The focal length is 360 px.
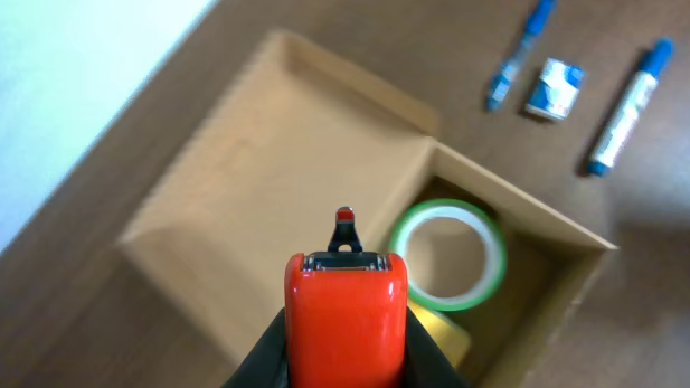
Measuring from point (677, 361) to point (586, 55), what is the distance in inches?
10.99

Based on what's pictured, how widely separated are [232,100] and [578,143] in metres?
0.312

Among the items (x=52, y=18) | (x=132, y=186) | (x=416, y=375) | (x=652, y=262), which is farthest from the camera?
(x=132, y=186)

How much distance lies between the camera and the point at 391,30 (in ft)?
1.335

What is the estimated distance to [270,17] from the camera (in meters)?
0.452

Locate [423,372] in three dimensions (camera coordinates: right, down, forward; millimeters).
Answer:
(13, 30, 61)

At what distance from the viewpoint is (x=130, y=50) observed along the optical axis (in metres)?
0.443

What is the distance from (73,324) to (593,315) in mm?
544

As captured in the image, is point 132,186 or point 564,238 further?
point 132,186

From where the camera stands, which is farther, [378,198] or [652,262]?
[652,262]

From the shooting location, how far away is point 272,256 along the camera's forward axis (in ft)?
0.899

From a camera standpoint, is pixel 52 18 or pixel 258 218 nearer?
pixel 258 218

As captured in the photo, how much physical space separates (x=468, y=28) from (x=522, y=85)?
87 mm

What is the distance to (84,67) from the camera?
0.418m

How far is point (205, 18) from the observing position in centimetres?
47.6

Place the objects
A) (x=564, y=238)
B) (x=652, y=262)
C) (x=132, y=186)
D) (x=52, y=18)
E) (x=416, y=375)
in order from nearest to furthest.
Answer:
(x=416, y=375) < (x=564, y=238) < (x=652, y=262) < (x=52, y=18) < (x=132, y=186)

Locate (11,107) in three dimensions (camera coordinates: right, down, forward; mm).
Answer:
(-358, -92, 391)

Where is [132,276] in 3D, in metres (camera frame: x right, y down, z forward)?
(-0.245, 0.095, 0.418)

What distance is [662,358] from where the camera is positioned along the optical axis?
0.935 ft

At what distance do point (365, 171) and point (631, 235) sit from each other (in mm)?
242

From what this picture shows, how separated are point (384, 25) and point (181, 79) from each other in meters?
0.262

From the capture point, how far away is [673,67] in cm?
32.9

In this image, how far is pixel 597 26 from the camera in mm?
353
